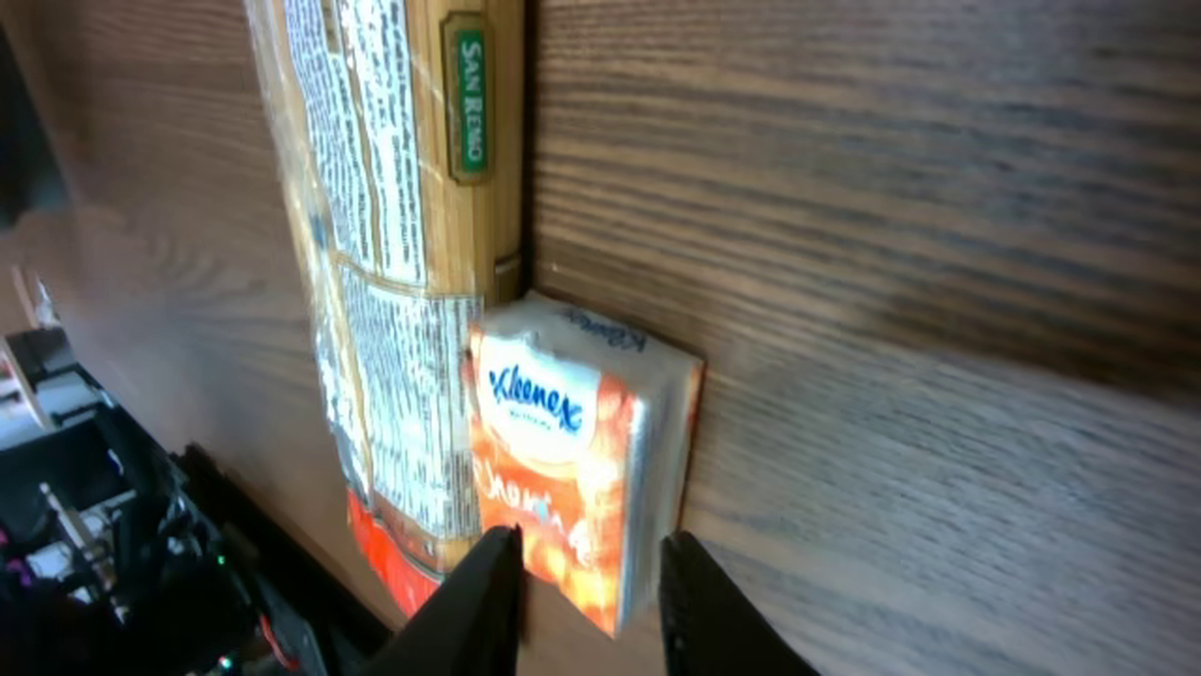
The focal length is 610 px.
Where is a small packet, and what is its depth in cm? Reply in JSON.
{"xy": [586, 391], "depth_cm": 12.4}
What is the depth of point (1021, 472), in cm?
10.0
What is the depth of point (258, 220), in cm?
25.7
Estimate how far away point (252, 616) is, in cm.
40.7
